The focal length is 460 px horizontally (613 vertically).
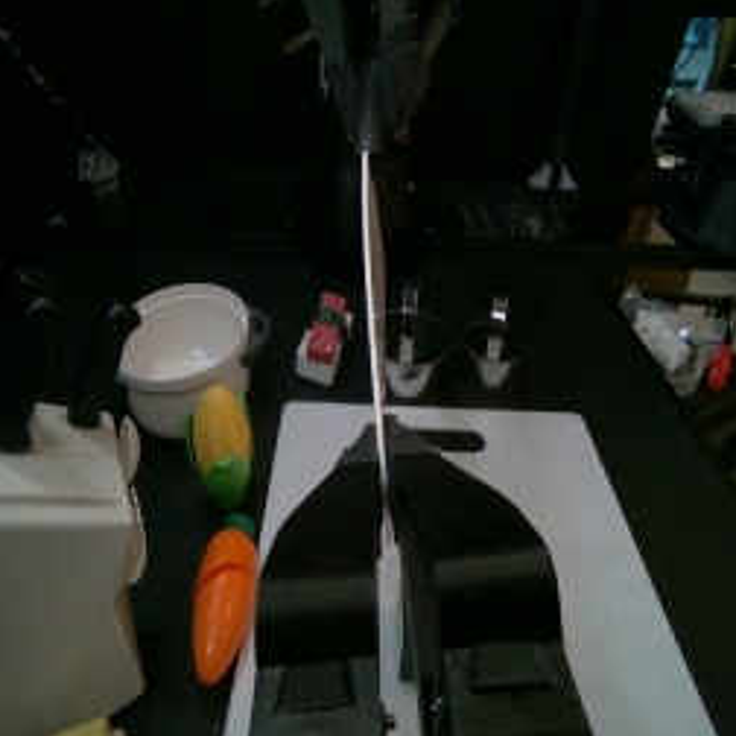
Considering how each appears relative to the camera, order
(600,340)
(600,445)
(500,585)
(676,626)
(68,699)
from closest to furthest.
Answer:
1. (500,585)
2. (68,699)
3. (676,626)
4. (600,445)
5. (600,340)

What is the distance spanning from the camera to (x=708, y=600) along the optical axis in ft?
1.05

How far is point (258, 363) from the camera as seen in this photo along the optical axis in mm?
469

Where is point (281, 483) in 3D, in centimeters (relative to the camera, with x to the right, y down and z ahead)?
(-7.0, 7.1, 37.4)

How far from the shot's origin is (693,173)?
0.68 metres

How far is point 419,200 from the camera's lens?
72.4 centimetres

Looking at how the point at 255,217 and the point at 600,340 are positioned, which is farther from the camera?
the point at 255,217

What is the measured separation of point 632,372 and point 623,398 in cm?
4.1

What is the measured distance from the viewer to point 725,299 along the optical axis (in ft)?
2.92

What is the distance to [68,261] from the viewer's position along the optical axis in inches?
22.90

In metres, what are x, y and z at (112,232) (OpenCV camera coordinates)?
(-0.342, -0.137, 0.613)

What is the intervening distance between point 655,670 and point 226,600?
0.901 feet

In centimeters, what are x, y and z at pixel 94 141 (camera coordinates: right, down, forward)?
(-42.3, -26.4, 70.9)

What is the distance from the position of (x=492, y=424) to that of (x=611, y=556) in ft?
0.42

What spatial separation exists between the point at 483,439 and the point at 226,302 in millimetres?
257

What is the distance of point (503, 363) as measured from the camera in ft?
1.43

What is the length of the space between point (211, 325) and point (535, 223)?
494 mm

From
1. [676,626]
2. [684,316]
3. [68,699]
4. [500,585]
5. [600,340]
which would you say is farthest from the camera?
[684,316]

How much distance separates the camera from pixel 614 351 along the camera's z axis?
1.632ft

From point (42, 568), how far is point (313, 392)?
25.8 centimetres

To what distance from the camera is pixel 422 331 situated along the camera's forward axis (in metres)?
0.47

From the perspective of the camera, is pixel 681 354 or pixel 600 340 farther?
pixel 681 354

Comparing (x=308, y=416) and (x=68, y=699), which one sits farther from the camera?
(x=308, y=416)
